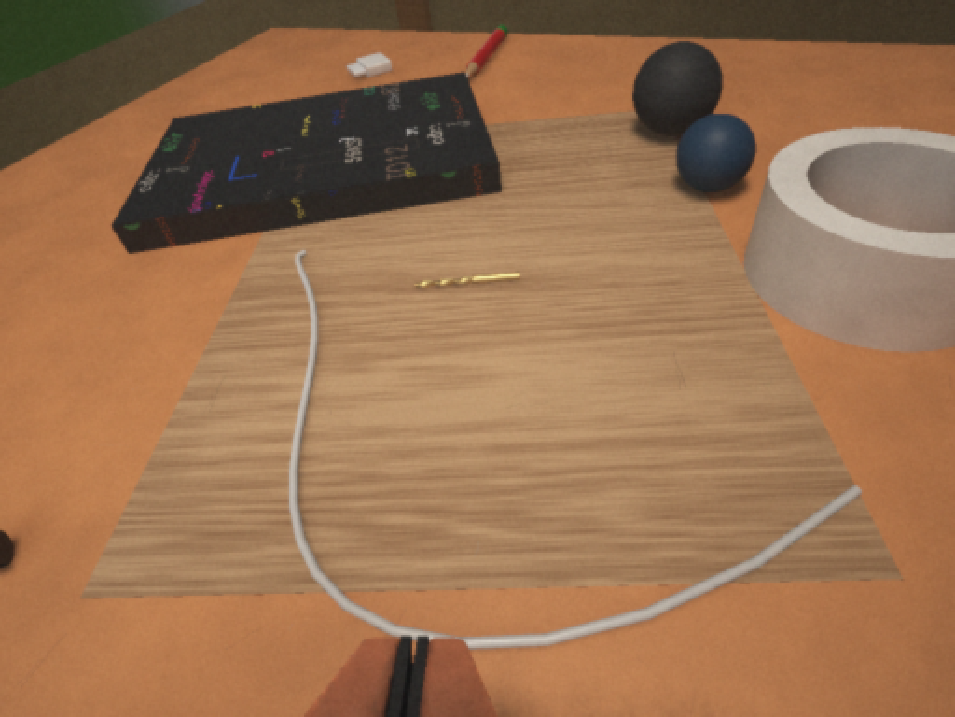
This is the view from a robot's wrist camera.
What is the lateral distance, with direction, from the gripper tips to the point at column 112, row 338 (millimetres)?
left by 181
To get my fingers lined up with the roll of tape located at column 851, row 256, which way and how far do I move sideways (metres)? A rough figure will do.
right by 0.16
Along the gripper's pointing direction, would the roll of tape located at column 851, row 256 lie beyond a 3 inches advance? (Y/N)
Y
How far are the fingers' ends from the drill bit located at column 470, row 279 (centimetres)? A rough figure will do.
22
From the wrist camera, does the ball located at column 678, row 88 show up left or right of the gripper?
right
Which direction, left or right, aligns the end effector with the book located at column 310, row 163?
left
